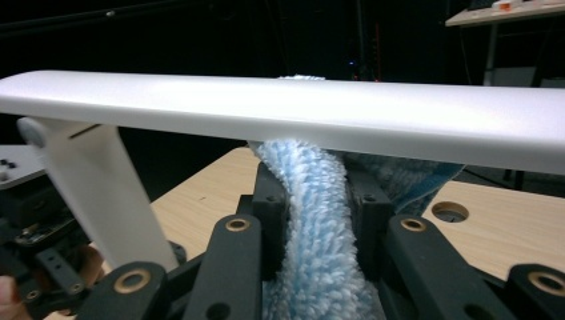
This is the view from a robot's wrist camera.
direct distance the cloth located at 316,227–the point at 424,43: 198.4 centimetres
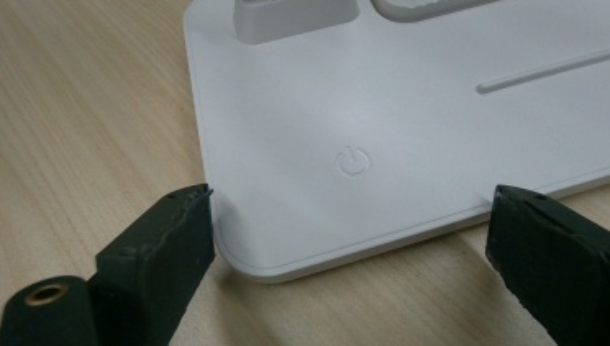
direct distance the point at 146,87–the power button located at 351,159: 9.8 centimetres
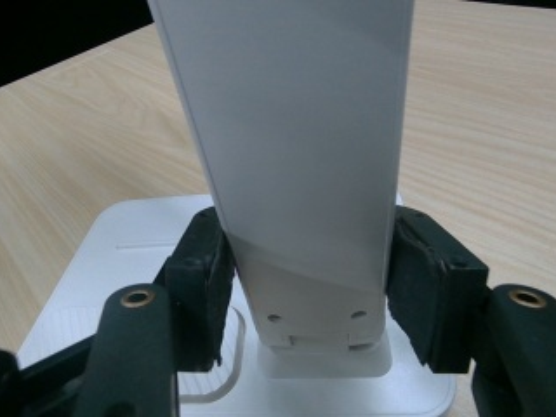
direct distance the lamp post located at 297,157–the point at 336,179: 0.9 centimetres
